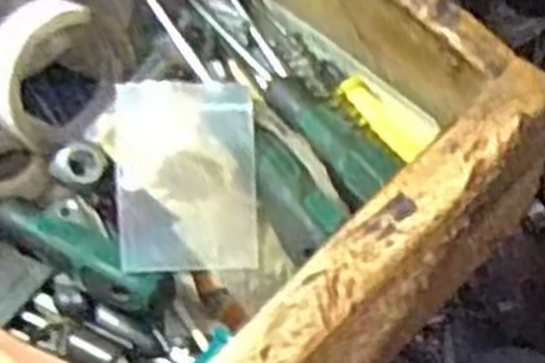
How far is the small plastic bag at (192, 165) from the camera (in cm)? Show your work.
Opposite edges: (183, 81), (183, 272)
Real size ≈ 7.4 cm
Apparent size = 272 − 81 = 191 px
Focal length ≈ 960 px
Distance = focal length × real size / apparent size = 960 × 7.4 / 191 = 37.2 cm
